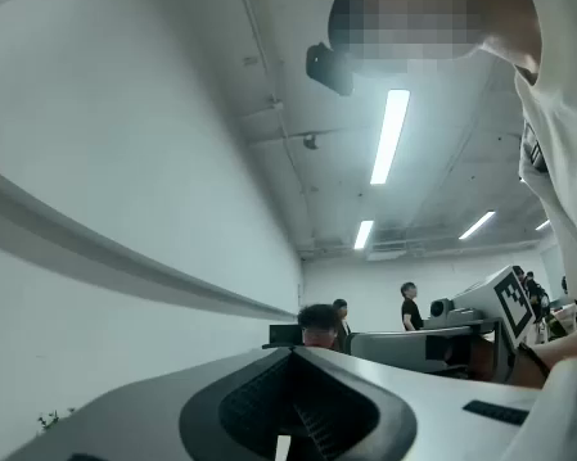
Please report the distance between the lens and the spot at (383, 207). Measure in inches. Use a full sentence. The depth of the spot at (383, 207) is 147.4 inches.
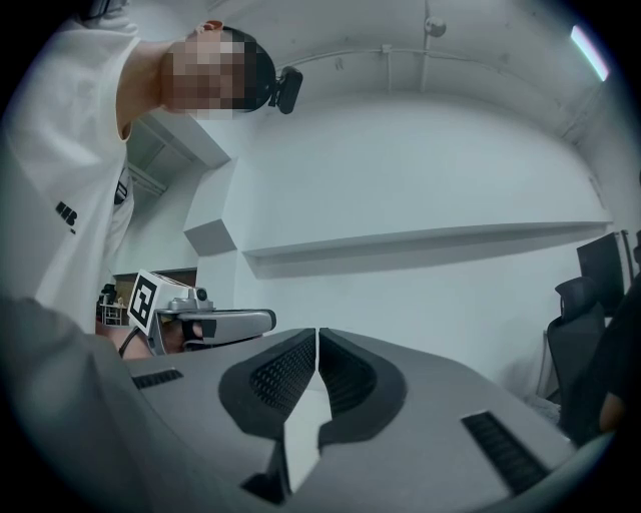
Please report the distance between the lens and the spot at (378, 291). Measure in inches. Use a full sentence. The depth of the spot at (378, 291) is 31.1 inches.
